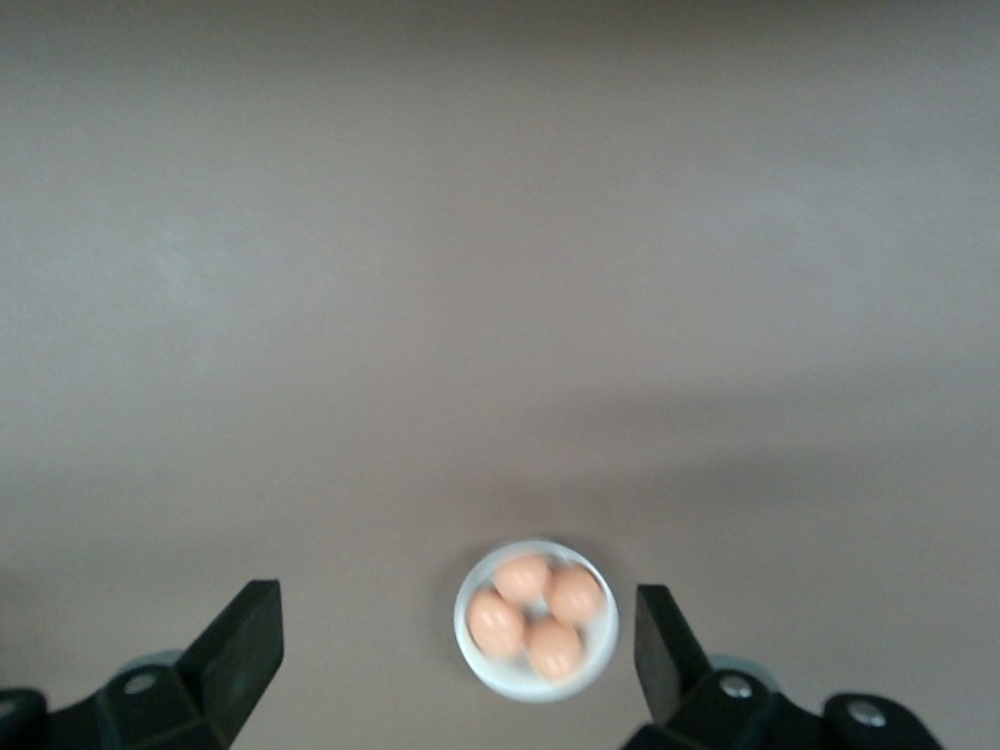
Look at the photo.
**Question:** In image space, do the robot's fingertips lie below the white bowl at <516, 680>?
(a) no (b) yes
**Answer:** (a)

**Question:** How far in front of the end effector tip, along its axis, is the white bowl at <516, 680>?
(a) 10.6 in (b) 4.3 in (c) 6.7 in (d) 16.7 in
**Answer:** (a)

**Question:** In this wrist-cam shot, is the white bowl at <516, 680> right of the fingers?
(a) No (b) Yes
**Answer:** (b)

